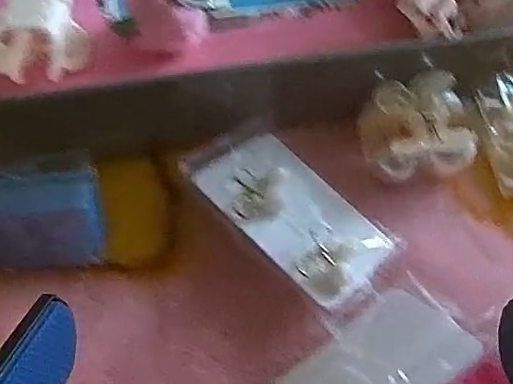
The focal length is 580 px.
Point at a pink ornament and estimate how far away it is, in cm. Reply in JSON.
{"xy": [167, 16], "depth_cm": 21.6}
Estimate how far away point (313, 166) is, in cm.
21.8
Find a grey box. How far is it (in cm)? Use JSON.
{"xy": [246, 103], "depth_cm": 20.0}
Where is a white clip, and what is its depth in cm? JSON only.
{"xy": [34, 8], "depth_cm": 19.0}
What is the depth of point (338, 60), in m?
0.20
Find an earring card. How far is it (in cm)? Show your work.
Location: (294, 215)
Opposite edges: (216, 152), (372, 286)
Apparent size = √((372 − 216)² + (286 − 152)²) = 206 px
Physical size ≈ 7.0 cm
Distance = focal length × physical size / apparent size = 580 × 7.0 / 206 = 19.7 cm
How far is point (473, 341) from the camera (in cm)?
16.8
